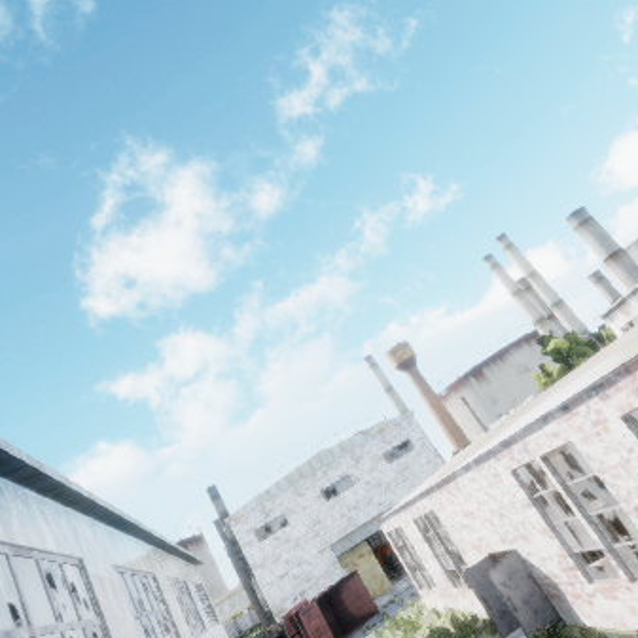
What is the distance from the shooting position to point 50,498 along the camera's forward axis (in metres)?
10.2

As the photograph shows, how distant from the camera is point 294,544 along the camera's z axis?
5132 centimetres

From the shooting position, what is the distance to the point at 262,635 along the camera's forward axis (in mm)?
42850

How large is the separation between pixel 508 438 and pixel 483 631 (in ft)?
35.4

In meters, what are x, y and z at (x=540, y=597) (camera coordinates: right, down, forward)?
(6.43, 8.09, 18.86)

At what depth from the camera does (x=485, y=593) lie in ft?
68.7

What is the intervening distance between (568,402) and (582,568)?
5.77 meters

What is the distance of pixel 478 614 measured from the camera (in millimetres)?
25827

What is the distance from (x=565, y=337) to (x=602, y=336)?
42.3 meters

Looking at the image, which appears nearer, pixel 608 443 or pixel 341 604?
pixel 608 443

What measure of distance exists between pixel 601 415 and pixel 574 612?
8242 mm

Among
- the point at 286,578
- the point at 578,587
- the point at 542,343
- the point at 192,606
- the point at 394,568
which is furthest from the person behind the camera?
the point at 394,568

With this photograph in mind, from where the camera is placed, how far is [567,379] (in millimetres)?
19934

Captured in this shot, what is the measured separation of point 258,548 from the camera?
5096 cm

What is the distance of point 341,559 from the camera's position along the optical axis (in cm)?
5114

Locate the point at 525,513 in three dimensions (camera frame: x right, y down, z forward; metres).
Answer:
(5.64, 5.31, 17.54)

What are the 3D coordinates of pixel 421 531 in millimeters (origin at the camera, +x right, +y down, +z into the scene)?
(4431, 9281, 27947)

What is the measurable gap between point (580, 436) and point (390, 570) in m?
56.2

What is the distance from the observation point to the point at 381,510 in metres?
53.0

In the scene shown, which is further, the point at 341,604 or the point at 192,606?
the point at 341,604

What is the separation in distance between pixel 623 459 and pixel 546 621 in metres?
8.60

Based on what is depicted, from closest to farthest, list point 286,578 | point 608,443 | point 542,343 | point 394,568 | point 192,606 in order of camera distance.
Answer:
point 608,443 → point 192,606 → point 542,343 → point 286,578 → point 394,568

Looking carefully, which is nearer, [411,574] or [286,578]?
[411,574]
